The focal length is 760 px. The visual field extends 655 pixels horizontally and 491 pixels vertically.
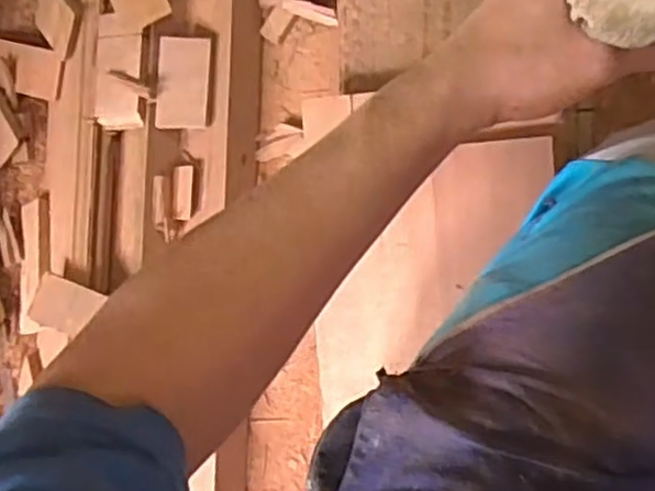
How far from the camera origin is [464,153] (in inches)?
22.56

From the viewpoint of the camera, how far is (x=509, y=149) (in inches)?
22.34

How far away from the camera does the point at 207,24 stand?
0.71m

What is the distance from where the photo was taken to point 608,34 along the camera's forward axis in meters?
0.34

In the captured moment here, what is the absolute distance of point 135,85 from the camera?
699 millimetres

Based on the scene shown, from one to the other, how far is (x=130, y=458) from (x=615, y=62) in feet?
0.90

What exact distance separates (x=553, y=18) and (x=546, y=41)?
0.035 ft

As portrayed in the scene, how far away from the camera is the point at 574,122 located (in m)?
0.57

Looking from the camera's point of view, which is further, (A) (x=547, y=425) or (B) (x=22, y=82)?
(B) (x=22, y=82)

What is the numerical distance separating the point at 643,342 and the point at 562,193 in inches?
5.43

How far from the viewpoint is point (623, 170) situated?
0.51 meters

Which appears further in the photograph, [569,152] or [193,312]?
[569,152]

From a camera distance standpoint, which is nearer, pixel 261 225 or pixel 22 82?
pixel 261 225

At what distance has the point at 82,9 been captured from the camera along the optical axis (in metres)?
0.72

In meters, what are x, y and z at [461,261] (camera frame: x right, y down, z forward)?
(0.102, 0.013, 0.577)

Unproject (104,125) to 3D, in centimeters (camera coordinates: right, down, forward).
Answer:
(-20.5, -11.0, 71.1)

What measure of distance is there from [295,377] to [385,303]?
13.9cm

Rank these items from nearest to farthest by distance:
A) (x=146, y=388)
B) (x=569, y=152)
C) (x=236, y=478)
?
(x=146, y=388) < (x=569, y=152) < (x=236, y=478)

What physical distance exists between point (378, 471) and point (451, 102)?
0.23 metres

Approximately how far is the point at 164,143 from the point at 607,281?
422mm

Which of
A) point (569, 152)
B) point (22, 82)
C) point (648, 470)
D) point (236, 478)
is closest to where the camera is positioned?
point (648, 470)

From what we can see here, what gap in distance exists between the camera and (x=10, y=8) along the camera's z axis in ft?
2.64

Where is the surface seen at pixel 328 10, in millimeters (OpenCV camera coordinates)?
(1, -213, 700)
